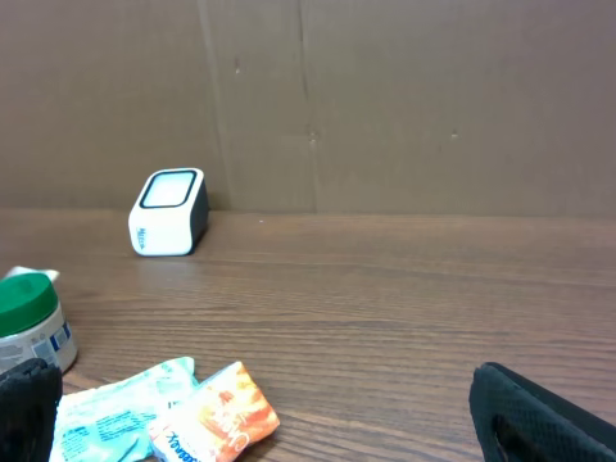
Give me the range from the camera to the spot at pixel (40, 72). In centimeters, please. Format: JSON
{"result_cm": 69.0}
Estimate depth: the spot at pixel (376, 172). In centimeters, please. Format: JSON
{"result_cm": 61.1}
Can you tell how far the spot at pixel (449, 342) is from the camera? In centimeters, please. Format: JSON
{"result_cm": 37.3}
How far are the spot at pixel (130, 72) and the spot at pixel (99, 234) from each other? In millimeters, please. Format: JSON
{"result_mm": 266}
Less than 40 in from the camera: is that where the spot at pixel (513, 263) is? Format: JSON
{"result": true}
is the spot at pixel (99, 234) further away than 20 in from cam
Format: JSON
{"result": true}
